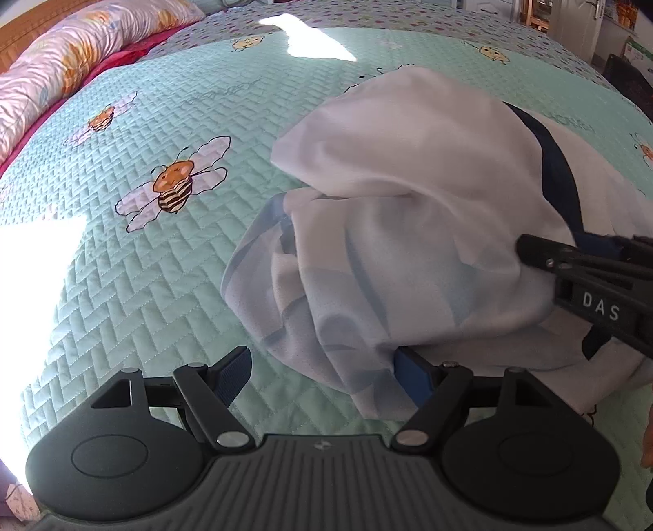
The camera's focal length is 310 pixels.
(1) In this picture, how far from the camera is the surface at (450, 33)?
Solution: ~0.575 meters.
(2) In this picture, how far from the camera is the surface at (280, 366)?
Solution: ~0.175 meters.
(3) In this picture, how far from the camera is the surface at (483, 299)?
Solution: ~0.138 meters.
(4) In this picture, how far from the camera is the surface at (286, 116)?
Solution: ~0.324 meters.
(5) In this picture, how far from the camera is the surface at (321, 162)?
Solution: ~0.195 meters.
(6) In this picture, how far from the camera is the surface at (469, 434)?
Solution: ~0.057 meters.
